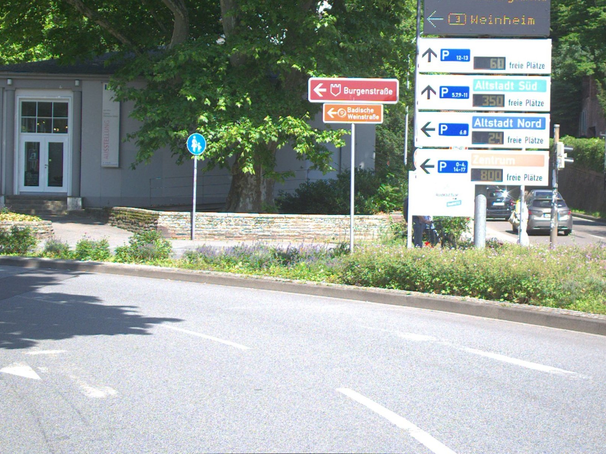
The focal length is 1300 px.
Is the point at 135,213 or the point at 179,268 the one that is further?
the point at 135,213

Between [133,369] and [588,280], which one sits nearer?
[133,369]

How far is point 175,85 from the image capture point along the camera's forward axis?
1857 inches

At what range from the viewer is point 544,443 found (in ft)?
27.2

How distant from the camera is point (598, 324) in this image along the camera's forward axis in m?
15.1

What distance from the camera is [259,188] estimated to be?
142 ft

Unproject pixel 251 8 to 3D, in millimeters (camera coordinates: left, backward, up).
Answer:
(1591, -39966, 6688)

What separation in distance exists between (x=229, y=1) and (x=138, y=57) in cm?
453

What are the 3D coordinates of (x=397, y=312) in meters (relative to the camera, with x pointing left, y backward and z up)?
(-1.27, -17.45, -1.14)

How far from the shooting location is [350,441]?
27.0 feet

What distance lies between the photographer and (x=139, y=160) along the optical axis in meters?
48.1

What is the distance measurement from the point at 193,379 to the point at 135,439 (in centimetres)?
285

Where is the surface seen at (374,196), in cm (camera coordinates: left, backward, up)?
(-236, -4301, 101)

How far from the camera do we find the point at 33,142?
48340 millimetres

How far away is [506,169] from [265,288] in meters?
4.35

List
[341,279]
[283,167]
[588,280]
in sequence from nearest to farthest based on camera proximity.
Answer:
[588,280], [341,279], [283,167]

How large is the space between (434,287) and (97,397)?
31.5 ft

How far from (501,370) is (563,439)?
3193 mm

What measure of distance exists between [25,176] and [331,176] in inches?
449

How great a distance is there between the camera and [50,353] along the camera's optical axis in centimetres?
1290

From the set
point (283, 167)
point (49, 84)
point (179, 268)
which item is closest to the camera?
point (179, 268)

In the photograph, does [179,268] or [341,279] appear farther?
[179,268]

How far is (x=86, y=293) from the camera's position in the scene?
20145mm
